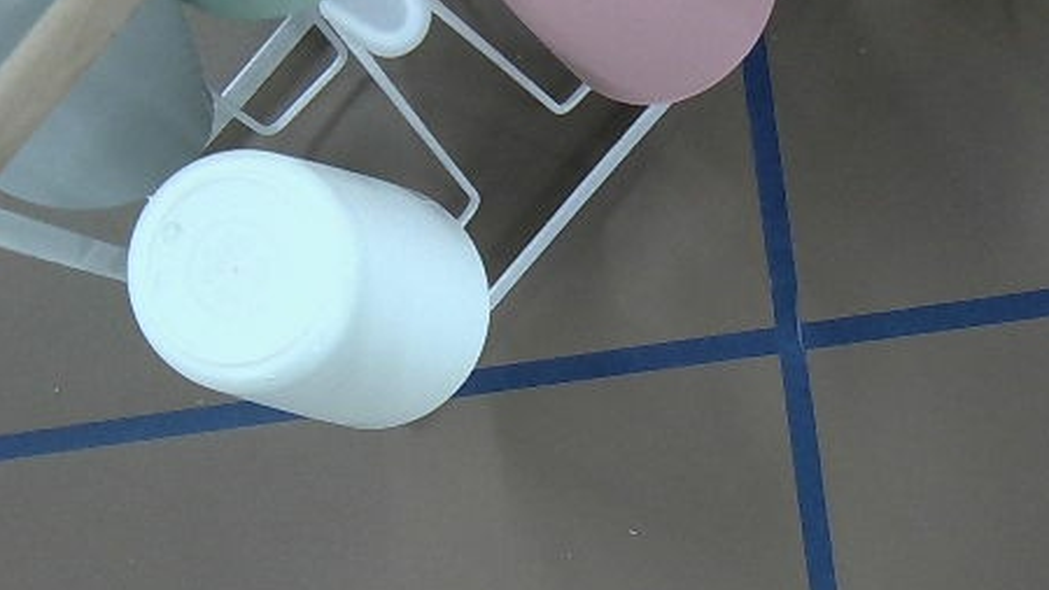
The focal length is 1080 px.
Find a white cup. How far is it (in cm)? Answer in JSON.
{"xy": [301, 288], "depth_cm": 25.0}
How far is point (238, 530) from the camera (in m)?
0.42
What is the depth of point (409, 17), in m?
0.25
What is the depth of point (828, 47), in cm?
39.7
